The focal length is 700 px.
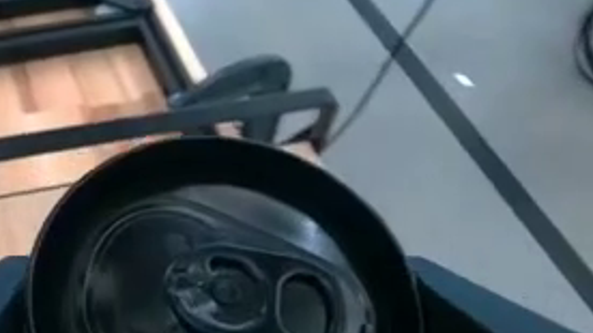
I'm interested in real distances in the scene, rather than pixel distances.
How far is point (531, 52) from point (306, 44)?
0.661m

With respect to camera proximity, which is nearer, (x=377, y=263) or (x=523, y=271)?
(x=377, y=263)

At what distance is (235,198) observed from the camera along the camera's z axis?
11.2 centimetres

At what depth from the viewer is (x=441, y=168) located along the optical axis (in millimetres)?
1750

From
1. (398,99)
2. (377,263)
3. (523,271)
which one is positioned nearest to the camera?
(377,263)

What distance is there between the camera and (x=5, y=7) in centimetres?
53.8

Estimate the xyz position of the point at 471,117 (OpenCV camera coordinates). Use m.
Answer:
(0.430, -0.125, 1.900)

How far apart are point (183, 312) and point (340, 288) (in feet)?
0.077

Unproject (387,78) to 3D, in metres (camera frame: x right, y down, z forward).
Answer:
(0.229, -0.232, 1.931)

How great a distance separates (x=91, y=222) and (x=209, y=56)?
5.701ft

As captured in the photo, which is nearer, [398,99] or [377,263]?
[377,263]

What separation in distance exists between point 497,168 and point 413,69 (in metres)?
0.357

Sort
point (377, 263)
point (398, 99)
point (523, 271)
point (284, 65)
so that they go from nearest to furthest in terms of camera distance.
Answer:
point (377, 263) < point (284, 65) < point (523, 271) < point (398, 99)

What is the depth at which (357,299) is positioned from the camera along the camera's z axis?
106 millimetres

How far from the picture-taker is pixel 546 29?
7.326ft

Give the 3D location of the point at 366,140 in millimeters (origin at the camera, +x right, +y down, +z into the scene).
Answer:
(158, -62, 1759)

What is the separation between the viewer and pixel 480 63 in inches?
81.01

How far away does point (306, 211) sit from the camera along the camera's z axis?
114 mm

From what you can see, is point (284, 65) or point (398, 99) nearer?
point (284, 65)

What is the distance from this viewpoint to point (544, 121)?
195.1cm

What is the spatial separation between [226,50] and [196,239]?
1.770 meters

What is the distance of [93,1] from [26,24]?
58 millimetres

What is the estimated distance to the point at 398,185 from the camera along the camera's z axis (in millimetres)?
1685
